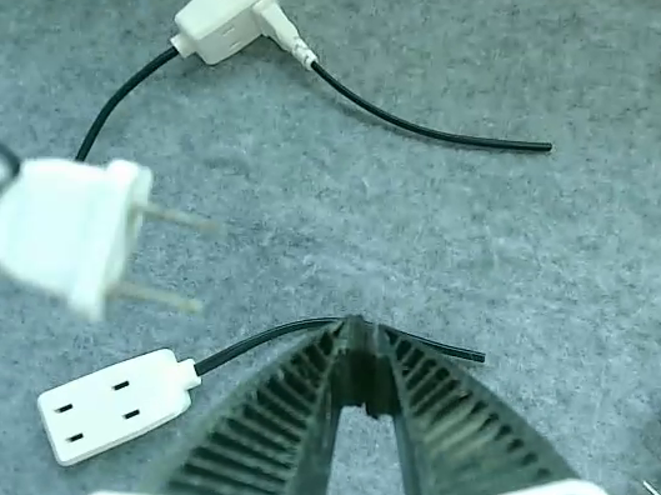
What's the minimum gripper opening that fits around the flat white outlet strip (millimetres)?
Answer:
About 30 mm, judging by the image.
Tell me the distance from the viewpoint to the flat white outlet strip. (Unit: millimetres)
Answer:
Estimated at 221 mm.
